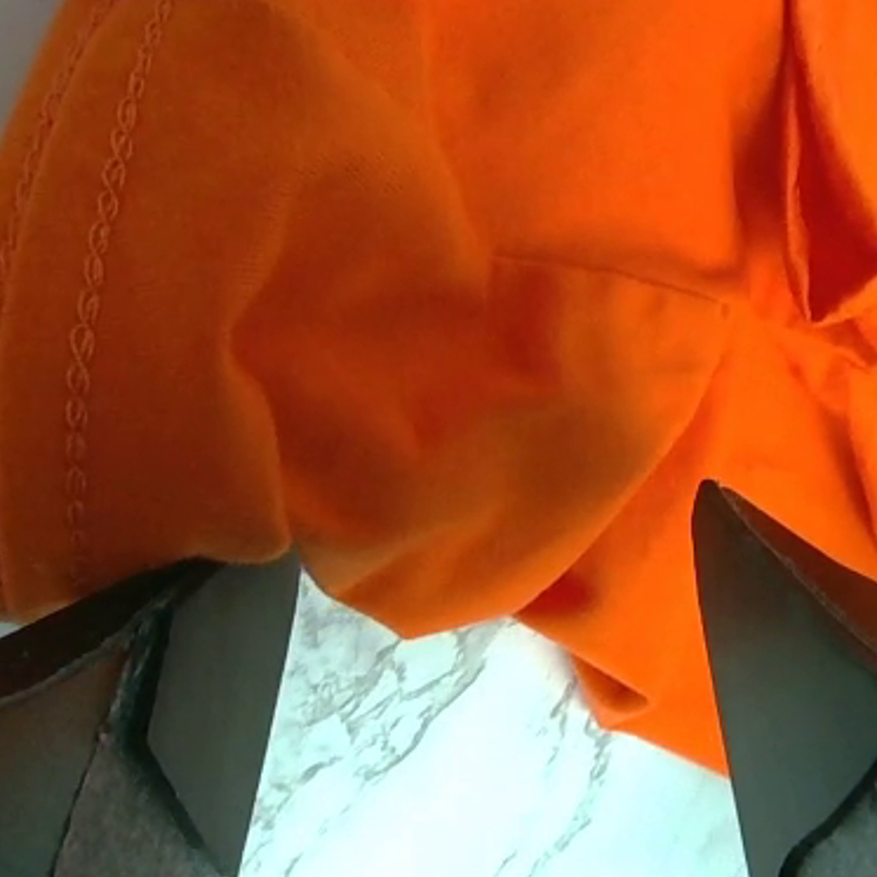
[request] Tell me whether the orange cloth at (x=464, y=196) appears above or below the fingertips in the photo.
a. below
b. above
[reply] b.
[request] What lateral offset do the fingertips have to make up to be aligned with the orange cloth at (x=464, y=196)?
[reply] Left: 0.4 cm
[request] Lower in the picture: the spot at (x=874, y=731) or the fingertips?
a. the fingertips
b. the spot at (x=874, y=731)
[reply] b.
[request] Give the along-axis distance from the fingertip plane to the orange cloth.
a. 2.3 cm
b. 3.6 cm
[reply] b.
